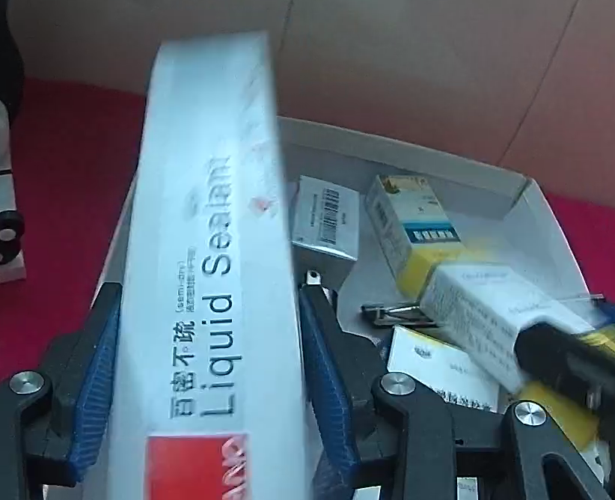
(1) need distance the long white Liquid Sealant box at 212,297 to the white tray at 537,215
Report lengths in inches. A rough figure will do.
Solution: Approximately 10 in
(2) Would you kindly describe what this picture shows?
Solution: A black gripper with blue pads holds a long white box above an open white container of smaller boxes and other items, with a red surface beneath and a second black device at the right.
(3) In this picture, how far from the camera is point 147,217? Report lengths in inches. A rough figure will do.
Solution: Approximately 4 in
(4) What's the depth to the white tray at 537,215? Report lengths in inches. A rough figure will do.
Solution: Approximately 11 in
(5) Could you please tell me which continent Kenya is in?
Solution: Africa
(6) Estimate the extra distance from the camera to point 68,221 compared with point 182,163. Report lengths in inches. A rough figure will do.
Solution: Approximately 4 in
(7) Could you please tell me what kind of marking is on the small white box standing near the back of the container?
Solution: It has a printed barcode with black vertical lines.
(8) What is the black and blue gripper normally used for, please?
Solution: Grasping and holding objects
